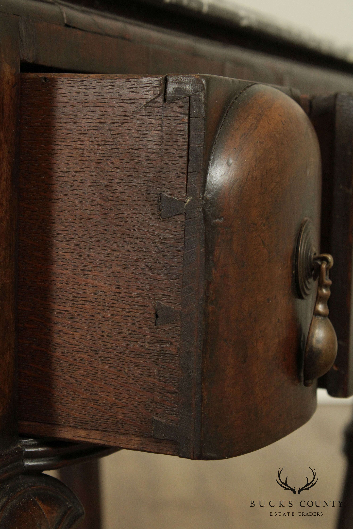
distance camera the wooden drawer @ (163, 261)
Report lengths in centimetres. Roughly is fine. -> The photo places the wooden drawer @ (163, 261) at a depth of 36 cm.
